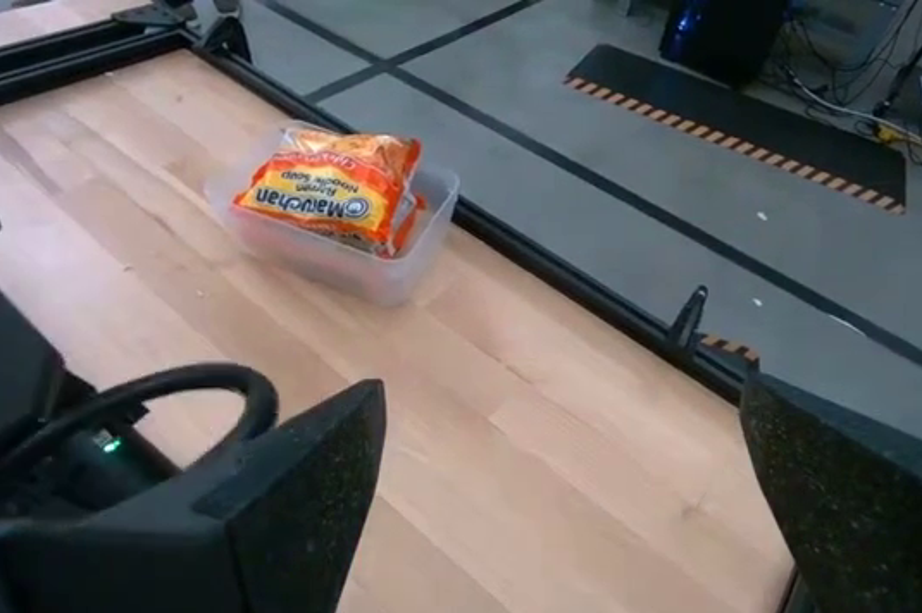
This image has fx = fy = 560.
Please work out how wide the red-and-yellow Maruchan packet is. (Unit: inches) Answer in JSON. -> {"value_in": 5.0}
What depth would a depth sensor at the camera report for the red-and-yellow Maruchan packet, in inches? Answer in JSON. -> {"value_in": 17.8}
